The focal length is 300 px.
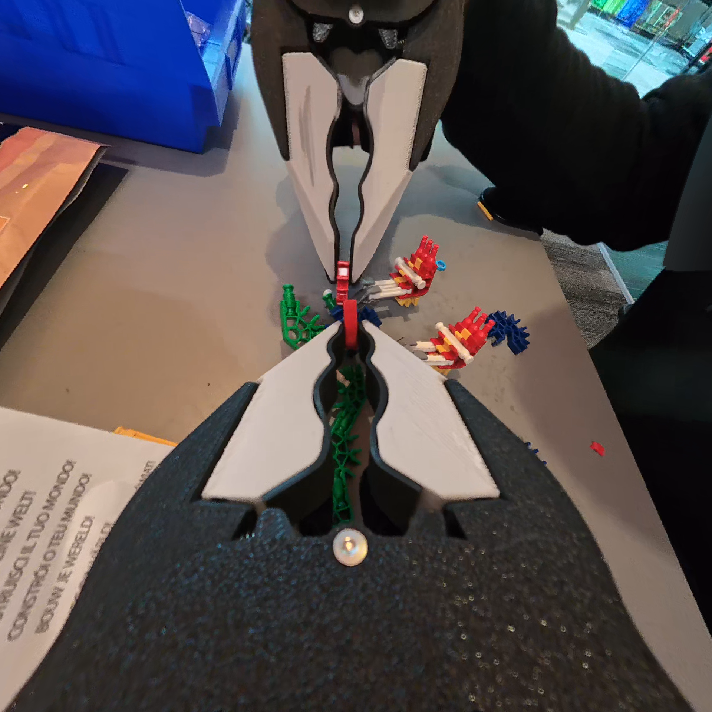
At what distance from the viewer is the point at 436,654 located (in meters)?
0.04

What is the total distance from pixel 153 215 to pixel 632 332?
1.357 feet

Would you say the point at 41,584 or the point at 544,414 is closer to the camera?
the point at 41,584

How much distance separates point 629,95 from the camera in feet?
0.82

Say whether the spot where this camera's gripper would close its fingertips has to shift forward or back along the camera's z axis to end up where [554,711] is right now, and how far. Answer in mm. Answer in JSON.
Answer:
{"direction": "back", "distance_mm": 115}

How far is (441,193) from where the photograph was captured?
31.3 cm

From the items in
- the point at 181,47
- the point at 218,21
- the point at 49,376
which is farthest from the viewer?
the point at 218,21

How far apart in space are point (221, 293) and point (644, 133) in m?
0.38

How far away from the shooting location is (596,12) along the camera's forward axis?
3447 mm

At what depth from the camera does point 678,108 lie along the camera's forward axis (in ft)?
0.82

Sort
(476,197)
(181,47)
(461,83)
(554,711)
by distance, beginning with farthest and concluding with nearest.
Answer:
(476,197)
(461,83)
(181,47)
(554,711)

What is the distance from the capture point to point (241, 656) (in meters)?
0.04

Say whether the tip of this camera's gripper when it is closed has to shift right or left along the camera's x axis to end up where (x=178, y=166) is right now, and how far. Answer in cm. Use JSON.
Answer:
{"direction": "left", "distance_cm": 13.9}

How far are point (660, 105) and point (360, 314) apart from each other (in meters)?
0.33

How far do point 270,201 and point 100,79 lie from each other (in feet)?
0.40

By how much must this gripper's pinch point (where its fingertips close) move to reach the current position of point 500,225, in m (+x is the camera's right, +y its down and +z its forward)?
(0.151, -0.122, 0.162)

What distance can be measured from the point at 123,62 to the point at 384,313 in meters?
0.23

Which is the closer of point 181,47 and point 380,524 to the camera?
point 380,524

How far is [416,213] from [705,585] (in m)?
0.35

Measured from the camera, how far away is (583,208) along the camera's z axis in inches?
11.41

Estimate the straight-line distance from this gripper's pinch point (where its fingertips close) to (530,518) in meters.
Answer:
0.11

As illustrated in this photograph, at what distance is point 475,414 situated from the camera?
3.28 inches

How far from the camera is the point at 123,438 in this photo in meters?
0.12

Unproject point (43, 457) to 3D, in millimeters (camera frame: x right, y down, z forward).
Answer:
(-109, 35, 104)

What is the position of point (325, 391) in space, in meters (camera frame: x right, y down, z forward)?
(-0.010, 0.012, 0.098)

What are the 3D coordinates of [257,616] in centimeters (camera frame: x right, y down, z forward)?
(-1.4, 3.8, 4.3)
